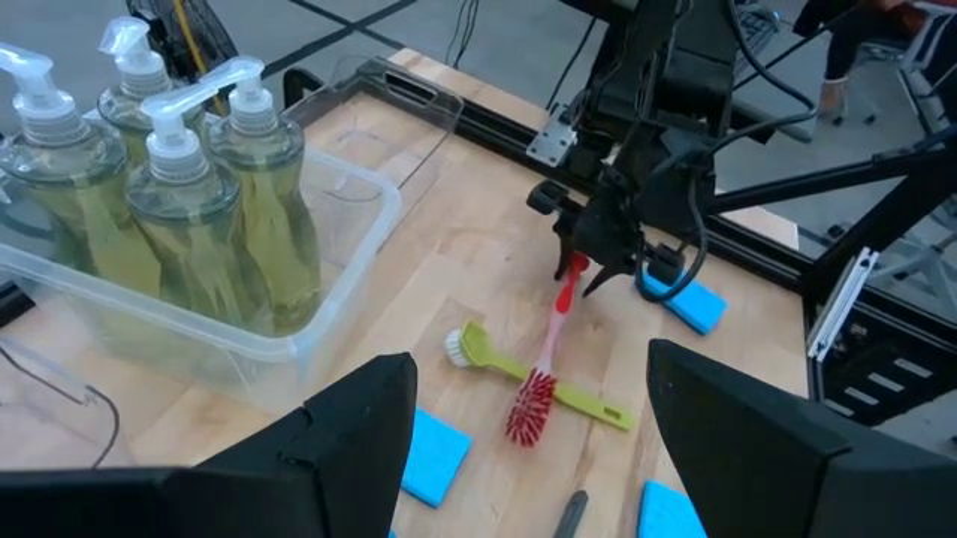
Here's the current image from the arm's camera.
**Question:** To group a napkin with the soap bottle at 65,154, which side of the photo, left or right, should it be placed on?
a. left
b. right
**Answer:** a

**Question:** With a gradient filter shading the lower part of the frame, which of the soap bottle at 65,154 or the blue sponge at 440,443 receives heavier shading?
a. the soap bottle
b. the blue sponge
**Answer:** b

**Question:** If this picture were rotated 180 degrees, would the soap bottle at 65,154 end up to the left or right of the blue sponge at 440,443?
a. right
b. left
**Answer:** a

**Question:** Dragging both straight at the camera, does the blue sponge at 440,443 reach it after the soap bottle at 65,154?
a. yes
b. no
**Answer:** a

